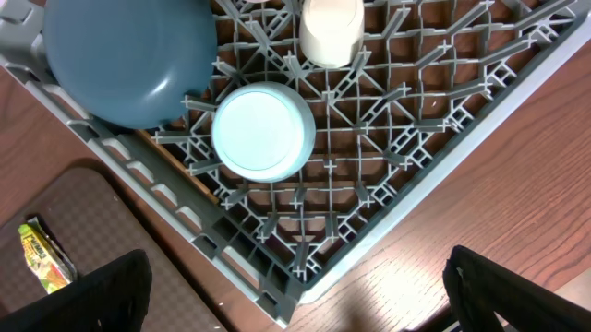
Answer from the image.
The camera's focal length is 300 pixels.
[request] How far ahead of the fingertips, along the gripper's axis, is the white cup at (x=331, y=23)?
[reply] Around 9.4 inches.
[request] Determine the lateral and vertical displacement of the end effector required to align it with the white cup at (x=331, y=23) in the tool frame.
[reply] 1.4 inches to the right, 3.0 inches up.
